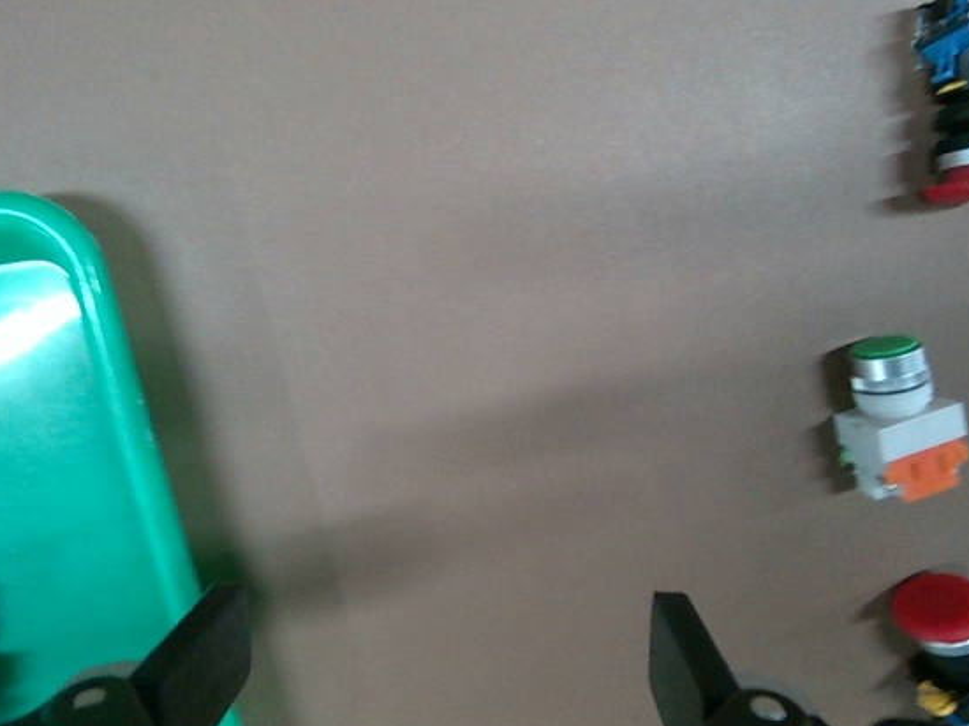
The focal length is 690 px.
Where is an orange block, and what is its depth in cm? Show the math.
Position in the image: (929, 471)
Edges: (895, 484), (967, 459)
Span in the image = √((967 − 895)² + (484 − 459)²) = 76 px
Real span ≈ 3.1 cm
Distance from the camera = focal length × real span / span in the image = 690 × 3.1 / 76 = 28.1 cm
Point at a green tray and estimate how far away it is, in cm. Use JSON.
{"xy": [55, 541], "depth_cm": 25.8}
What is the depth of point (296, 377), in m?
0.260
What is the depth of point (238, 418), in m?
0.259
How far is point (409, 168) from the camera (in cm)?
25.3
